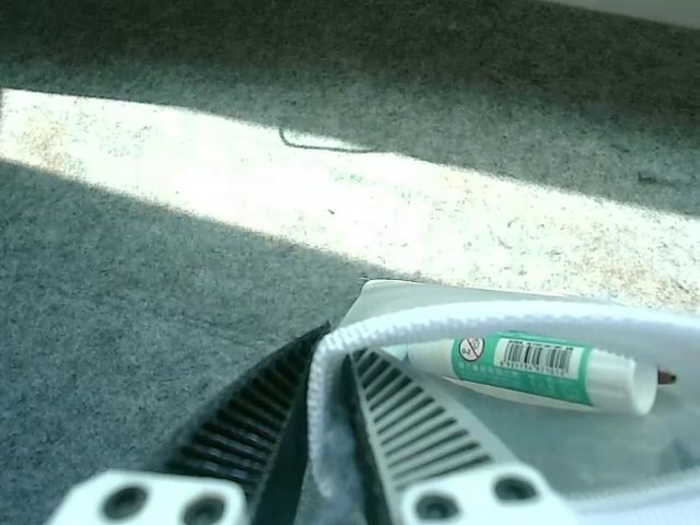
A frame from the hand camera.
distance camera to the surface at (x=224, y=277) (centimetres): 30
distance from camera to the surface at (x=345, y=91) (centimetres): 34
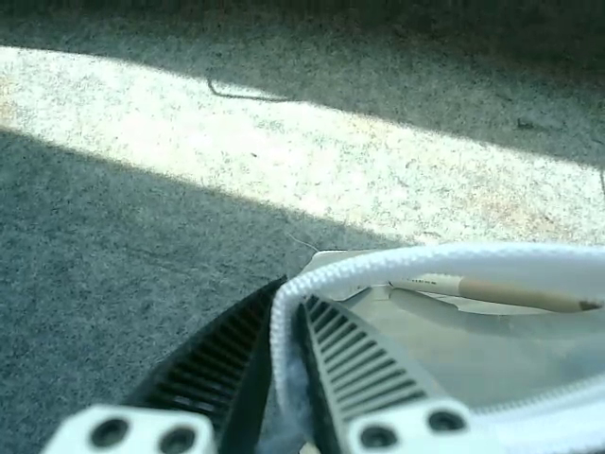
distance camera to the surface at (x=78, y=283) (centimetres): 30
distance from camera to the surface at (x=129, y=81) (centimetres): 33
